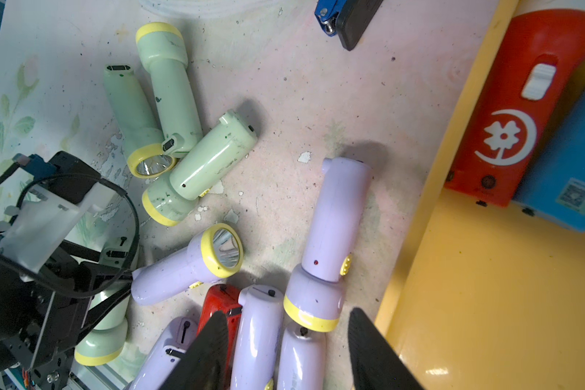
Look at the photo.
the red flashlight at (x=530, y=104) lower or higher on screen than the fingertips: Higher
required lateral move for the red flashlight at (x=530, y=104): Right
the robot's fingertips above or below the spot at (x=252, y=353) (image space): Above
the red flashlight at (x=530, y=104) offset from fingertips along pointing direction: 8.8 centimeters
